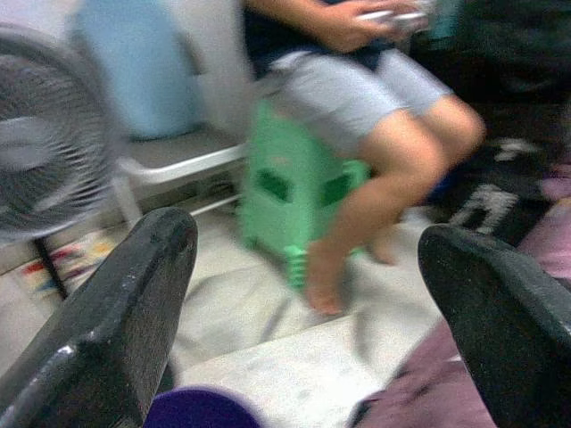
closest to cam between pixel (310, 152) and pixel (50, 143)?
Pixel (50, 143)

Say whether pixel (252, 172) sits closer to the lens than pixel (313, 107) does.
No

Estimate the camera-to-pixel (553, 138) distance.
1.068 meters

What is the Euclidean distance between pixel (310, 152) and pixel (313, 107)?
0.142 meters

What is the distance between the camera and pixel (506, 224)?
1.080 meters

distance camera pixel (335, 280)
1.004 meters

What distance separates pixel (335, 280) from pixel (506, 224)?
0.551 meters

